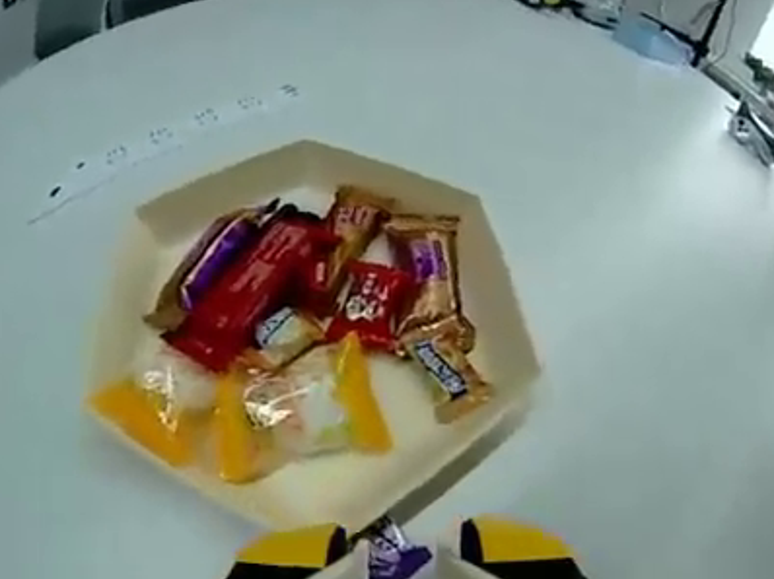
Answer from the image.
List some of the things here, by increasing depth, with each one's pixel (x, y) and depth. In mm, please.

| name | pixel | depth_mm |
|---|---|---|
| yellow clear snack package | [166, 403] | 139 |
| yellow clear snack package | [323, 403] | 154 |
| red candy bar | [218, 329] | 155 |
| beige octagonal tray | [352, 490] | 157 |
| brown gold candy bar | [456, 385] | 174 |
| purple brown candy bar | [230, 236] | 180 |
| red candy bar | [374, 294] | 187 |
| brown gold candy bar | [424, 245] | 204 |

